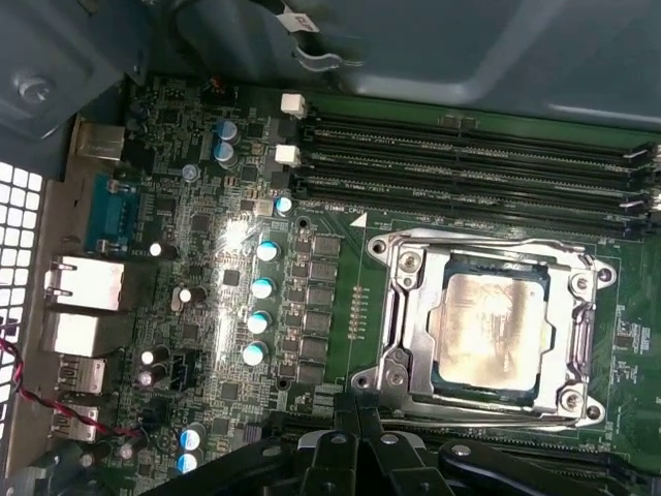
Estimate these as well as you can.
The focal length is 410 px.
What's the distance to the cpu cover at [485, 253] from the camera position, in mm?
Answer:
166 millimetres
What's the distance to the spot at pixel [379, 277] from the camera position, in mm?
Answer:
169 millimetres
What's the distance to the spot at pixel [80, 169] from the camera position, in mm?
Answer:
149 millimetres
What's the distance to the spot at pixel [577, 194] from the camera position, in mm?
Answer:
168 millimetres
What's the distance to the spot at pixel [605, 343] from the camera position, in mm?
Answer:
167 millimetres
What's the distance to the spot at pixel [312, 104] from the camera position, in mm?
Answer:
158 millimetres
